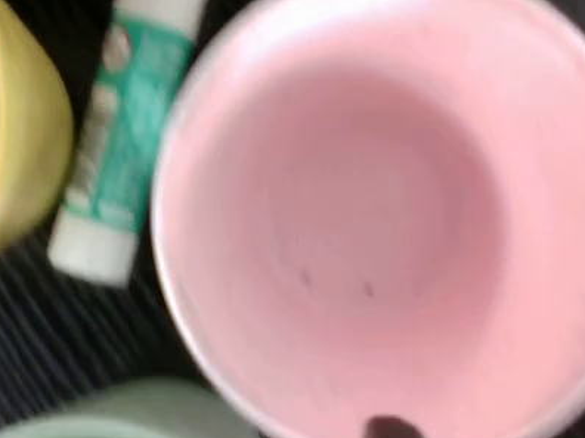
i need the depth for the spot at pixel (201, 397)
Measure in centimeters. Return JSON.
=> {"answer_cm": 21.9}
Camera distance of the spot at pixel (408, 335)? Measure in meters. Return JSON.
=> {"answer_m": 0.221}
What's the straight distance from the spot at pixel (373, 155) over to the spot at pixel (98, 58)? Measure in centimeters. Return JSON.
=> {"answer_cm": 7.4}
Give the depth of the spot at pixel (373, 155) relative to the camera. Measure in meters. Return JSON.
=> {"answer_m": 0.224}
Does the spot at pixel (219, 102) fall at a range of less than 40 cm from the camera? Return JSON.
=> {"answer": true}
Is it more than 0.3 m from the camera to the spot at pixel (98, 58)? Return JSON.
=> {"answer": false}
